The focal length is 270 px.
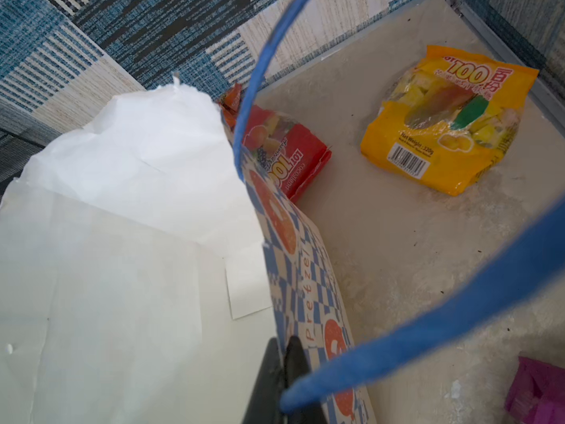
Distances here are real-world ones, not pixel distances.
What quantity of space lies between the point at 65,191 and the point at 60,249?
4.2 cm

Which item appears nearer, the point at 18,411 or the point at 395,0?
the point at 18,411

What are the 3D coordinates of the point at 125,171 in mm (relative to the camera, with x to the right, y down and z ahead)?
(-119, -29, 204)

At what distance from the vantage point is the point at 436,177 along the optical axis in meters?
0.311

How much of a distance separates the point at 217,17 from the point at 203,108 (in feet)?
1.222

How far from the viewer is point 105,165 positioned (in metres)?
0.198

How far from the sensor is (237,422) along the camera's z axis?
0.805ft

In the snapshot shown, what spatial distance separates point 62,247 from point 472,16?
0.642 meters

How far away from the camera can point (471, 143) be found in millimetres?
302

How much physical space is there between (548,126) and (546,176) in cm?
6.2

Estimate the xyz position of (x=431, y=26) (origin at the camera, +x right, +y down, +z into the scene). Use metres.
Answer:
(0.238, -0.278, 0.419)

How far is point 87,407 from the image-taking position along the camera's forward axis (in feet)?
0.635

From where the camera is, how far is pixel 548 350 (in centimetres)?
25.6

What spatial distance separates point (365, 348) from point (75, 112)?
26.56 inches

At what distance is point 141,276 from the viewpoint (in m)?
0.242

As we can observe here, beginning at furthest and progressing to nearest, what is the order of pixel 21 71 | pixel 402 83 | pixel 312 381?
pixel 21 71, pixel 402 83, pixel 312 381

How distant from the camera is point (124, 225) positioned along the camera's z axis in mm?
239

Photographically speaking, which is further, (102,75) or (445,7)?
(102,75)

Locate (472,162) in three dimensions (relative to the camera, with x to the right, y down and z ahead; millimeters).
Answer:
(211, -52, 297)

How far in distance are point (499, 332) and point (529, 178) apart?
0.540ft

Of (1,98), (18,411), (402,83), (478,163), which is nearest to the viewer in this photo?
(18,411)

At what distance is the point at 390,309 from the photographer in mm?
321

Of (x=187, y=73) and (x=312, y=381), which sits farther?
(x=187, y=73)
